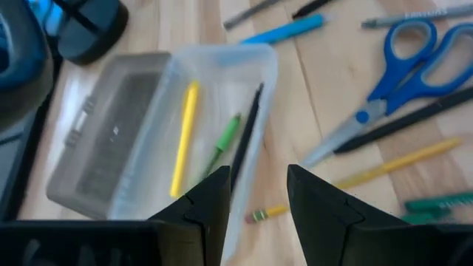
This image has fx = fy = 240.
From the camera's point of view, which way should the gripper move to reach the yellow pencil near (193, 89), left or right?
left
Quick one: tapping the grey pencil near (440, 12) to move it nearer the yellow pencil near (193, 89). right or left side, as seen in the image?
right
If the hand sits mid-frame, which side of it, left or right, has more room to spare because of the grey pencil near (440, 12)?
left
If you rotated this photo by 180 degrees, would the grey pencil near (440, 12) be the lower of the two, compared with the yellow pencil near (193, 89)?
yes
